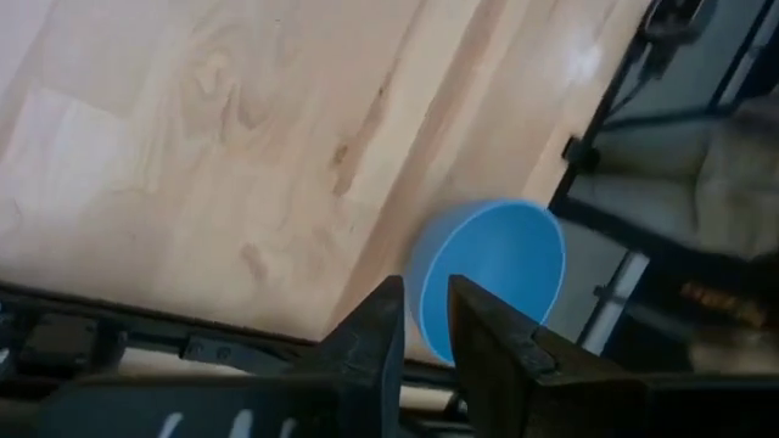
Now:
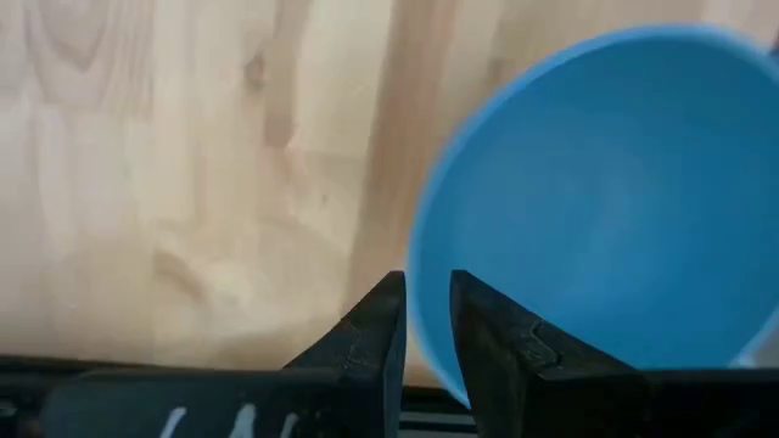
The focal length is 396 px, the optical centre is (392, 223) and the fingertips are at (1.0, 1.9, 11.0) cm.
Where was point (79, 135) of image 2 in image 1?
[231, 164]
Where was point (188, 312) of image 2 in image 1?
[248, 284]
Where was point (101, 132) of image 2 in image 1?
[245, 164]
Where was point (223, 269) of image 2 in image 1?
[280, 260]
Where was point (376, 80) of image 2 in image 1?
[397, 172]
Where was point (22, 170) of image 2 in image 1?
[186, 177]
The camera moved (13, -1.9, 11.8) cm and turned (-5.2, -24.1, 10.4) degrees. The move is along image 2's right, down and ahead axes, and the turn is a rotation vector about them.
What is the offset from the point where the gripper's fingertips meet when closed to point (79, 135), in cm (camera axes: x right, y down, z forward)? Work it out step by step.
Same point in image 1: (231, 164)
Lens distortion: small
Without the rotation = (231, 164) rotated by (5.2, 24.1, -10.4) degrees = (393, 146)
Parallax in x = 393 - 79 = 314 px
Pixels from centre = 393 - 392 = 1 px
Depth = (focal length * move right - pixels from centre * move ahead) / parallax = (396 * 13 - 1 * 11.8) / 314 = (5148 - 11.8) / 314 = 5136.2 / 314 = 16.4 cm
Right of the camera ≈ -13.2 cm
Down from the camera ≈ -3.7 cm
From the fingertips = (right, down, depth) - fingertips = (-13.2, -3.7, 16.4) - (1.0, 1.9, 11.0) = (-14.2, -5.6, 5.4) cm
Would closing now pinch that exact spot? no
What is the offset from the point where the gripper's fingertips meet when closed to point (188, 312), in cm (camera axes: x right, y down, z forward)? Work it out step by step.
Same point in image 1: (248, 284)
Lens distortion: small
Without the rotation = (248, 284) rotated by (5.2, 24.1, -10.4) degrees = (430, 254)
Parallax in x = 430 - 188 = 242 px
Pixels from centre = 430 - 392 = 38 px
Depth = (focal length * move right - pixels from centre * move ahead) / parallax = (396 * 13 - 38 * 11.8) / 242 = (5148 - 448.4) / 242 = 4699.6 / 242 = 19.4 cm
Right of the camera = (x - centre x) * depth / focal length = (188 - 392) * 19.4 / 396 = -10.0 cm
Down from the camera = (y - centre y) * depth / focal length = (312 - 223) * 19.4 / 396 = 4.4 cm
From the fingertips = (right, down, depth) - fingertips = (-10.0, 4.4, 19.4) - (1.0, 1.9, 11.0) = (-11.0, 2.5, 8.4) cm
Would closing now pinch that exact spot? no
